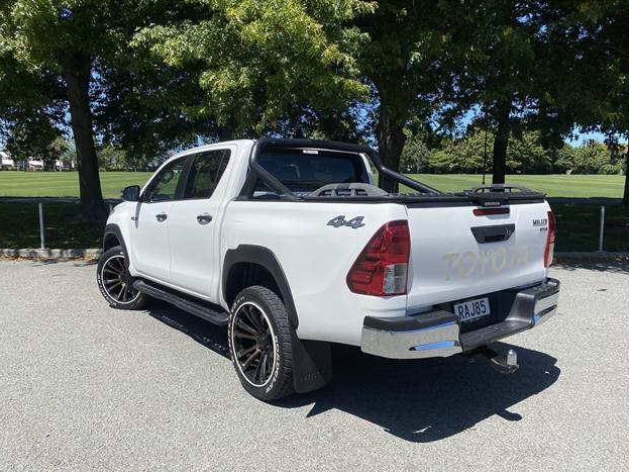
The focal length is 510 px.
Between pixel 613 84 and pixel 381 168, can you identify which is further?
pixel 613 84

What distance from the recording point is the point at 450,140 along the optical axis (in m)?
16.5

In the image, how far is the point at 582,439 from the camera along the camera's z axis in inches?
127

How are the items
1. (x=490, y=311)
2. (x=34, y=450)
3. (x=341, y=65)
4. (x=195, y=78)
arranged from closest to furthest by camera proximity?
1. (x=34, y=450)
2. (x=490, y=311)
3. (x=341, y=65)
4. (x=195, y=78)

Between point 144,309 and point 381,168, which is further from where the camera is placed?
point 144,309

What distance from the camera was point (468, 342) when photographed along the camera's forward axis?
328 cm

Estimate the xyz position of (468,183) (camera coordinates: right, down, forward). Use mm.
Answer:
(13959, -4742, 46119)

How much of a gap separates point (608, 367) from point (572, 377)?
0.47 meters

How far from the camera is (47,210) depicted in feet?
59.7

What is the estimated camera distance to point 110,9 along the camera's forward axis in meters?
9.34

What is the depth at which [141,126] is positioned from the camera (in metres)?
16.1

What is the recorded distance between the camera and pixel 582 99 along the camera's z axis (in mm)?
8785

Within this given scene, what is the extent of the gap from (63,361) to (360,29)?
24.8 ft

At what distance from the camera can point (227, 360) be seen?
462cm

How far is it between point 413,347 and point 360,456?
0.73 meters

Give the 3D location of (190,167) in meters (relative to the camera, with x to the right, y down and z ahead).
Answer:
(-1.22, -0.67, 5.01)

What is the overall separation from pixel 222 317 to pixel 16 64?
7719mm

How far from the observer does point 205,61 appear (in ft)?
28.6

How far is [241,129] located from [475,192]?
20.1 ft

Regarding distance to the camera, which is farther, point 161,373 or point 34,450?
point 161,373

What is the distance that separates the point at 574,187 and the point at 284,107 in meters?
45.8

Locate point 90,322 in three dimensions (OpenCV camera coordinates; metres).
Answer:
(-2.51, 0.97, 5.73)

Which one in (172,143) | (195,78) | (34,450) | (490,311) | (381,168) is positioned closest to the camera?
(34,450)
